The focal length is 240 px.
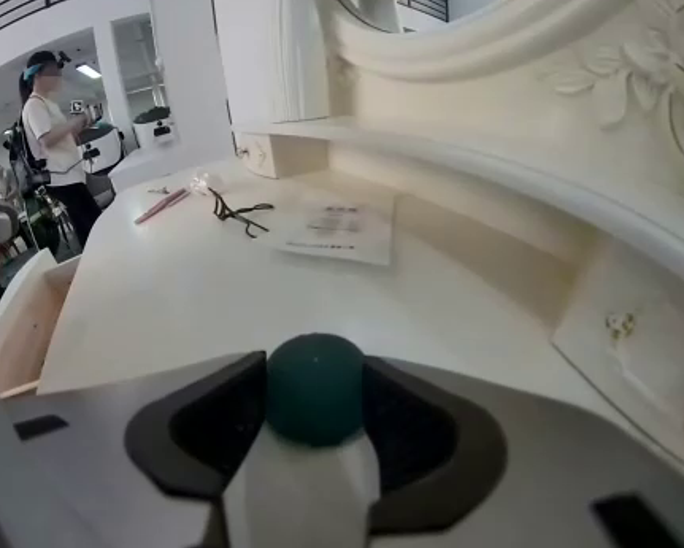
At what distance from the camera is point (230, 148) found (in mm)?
968

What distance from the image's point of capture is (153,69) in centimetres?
186.8

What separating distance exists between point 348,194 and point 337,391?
0.785 ft

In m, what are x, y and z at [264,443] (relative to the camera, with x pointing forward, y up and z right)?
(0.094, -0.077, -0.033)

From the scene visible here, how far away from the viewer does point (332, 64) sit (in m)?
0.252

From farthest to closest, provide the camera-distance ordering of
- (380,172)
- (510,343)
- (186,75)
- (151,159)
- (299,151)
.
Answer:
(151,159), (186,75), (299,151), (380,172), (510,343)

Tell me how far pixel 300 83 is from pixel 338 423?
1.123 ft

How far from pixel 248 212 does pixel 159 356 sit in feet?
0.612

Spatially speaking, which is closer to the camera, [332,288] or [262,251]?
[332,288]

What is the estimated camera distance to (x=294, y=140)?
335mm

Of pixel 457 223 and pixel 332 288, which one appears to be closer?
pixel 332 288

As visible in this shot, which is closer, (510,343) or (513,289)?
(510,343)

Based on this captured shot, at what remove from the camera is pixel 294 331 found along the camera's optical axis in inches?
5.46

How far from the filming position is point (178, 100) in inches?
27.99

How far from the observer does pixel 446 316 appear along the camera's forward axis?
0.143 m

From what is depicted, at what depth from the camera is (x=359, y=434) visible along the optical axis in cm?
10.9

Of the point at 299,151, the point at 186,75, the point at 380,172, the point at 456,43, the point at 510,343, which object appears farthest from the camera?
the point at 186,75

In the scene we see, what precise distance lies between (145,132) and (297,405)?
2.660 m

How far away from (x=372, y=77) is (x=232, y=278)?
0.290 m

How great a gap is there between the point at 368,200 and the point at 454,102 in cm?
14.0

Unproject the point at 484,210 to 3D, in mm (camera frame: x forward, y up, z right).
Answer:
(217, 60, 143)

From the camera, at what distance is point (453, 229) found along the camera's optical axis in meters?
0.218

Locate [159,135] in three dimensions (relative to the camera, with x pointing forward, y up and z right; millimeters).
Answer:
(1647, 1266, -1707)
